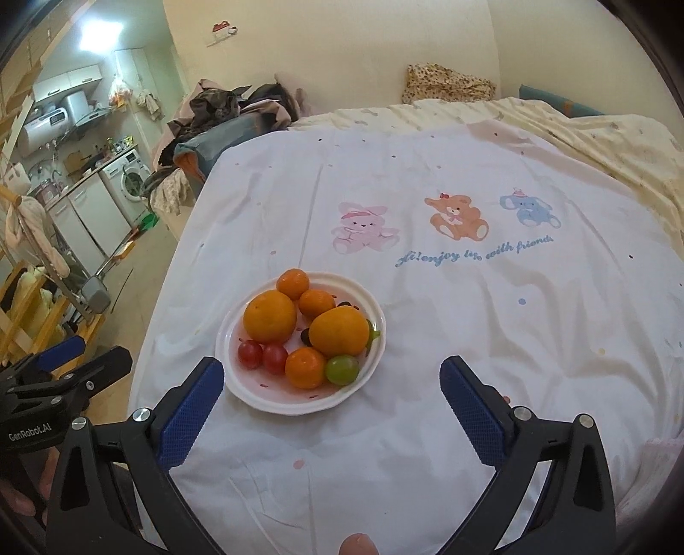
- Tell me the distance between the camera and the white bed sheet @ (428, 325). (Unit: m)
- 0.279 meters, roughly.
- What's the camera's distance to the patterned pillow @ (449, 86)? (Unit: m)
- It's about 1.140 meters away.
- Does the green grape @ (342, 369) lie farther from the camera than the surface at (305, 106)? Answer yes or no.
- no
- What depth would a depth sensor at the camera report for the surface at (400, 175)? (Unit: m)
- It's about 0.541 meters away.
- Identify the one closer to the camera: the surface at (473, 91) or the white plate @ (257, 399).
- The white plate @ (257, 399).
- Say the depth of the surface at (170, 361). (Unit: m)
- Its depth is about 0.285 meters.
